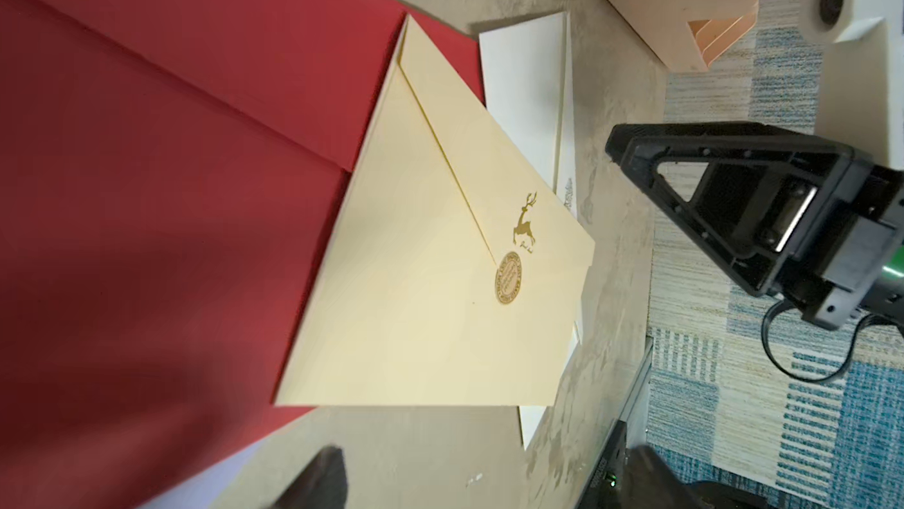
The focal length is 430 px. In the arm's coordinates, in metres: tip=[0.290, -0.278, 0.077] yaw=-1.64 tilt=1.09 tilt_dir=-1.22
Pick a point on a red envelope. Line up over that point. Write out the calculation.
Red envelope: pixel (140, 67)
Spot straight below the gripper: (320, 401)
Gap right in the picture ~ -0.039 m
Gap up in the picture ~ 0.079 m
Picture right, in the arm's axes = (cos(yaw), sin(yaw)) = (cos(-1.64), sin(-1.64)) = (-0.069, -0.998)
Picture up, in the arm's axes = (-sin(yaw), cos(yaw)) = (0.998, -0.069)
Move = gap right * picture right + gap up * picture up = -0.039 * (-0.069, -0.998) + 0.079 * (0.998, -0.069) = (0.082, 0.033) m
Goal = tip + move = (0.290, -0.278) + (0.082, 0.033) = (0.372, -0.245) m
Distance to move = sqrt(0.082**2 + 0.033**2) = 0.088 m
Already lined up (within 0.02 m)? 0.088 >= 0.02, so no
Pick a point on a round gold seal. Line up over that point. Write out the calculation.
Round gold seal: pixel (508, 274)
Spot straight below the gripper: (320, 401)
Gap right in the picture ~ 0.109 m
Gap up in the picture ~ 0.014 m
Picture right, in the arm's axes = (cos(yaw), sin(yaw)) = (cos(-1.64), sin(-1.64)) = (-0.069, -0.998)
Picture up, in the arm's axes = (-sin(yaw), cos(yaw)) = (0.998, -0.069)
Move = gap right * picture right + gap up * picture up = 0.109 * (-0.069, -0.998) + 0.014 * (0.998, -0.069) = (0.006, -0.110) m
Goal = tip + move = (0.290, -0.278) + (0.006, -0.110) = (0.296, -0.388) m
Distance to move = sqrt(0.006**2 + (-0.110)**2) = 0.110 m
Already lined up (within 0.02 m)? 0.110 >= 0.02, so no
